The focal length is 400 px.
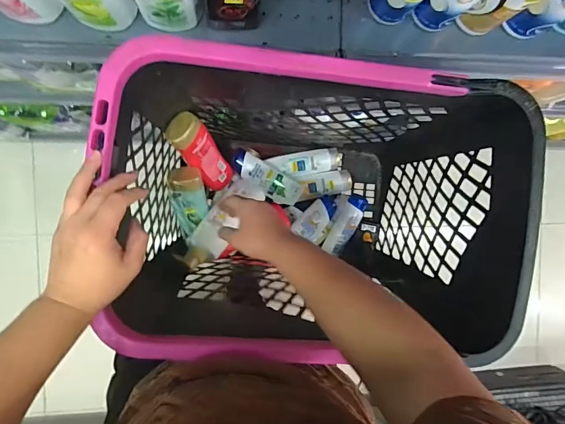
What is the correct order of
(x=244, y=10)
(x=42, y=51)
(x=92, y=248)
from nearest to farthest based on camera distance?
1. (x=92, y=248)
2. (x=244, y=10)
3. (x=42, y=51)

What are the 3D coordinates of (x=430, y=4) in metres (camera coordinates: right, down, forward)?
(0.202, -0.282, 0.542)

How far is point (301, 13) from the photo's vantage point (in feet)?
1.897

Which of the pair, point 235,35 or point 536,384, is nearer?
point 235,35

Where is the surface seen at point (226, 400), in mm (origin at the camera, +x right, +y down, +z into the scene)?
(-49, 166, 349)

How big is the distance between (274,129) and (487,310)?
0.507 m

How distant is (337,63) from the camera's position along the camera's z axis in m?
0.521

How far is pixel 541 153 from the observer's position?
520 millimetres

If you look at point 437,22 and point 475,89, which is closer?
point 475,89

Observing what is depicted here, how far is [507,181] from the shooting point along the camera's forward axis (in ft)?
1.842

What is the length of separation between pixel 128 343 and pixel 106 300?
72 millimetres

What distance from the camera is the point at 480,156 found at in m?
0.613

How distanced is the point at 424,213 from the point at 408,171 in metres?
0.104

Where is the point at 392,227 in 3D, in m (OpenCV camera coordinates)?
(0.244, 0.035, 0.882)

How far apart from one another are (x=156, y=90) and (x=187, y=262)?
1.049 feet

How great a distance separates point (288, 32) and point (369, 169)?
451 mm

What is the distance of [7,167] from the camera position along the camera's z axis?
1.296 meters

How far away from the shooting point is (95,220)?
1.385 feet

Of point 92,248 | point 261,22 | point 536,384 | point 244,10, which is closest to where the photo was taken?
point 92,248

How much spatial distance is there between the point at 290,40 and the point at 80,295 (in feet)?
1.466

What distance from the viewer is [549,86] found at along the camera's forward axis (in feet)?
2.817

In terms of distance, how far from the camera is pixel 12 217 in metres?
1.360

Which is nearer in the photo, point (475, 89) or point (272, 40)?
point (475, 89)
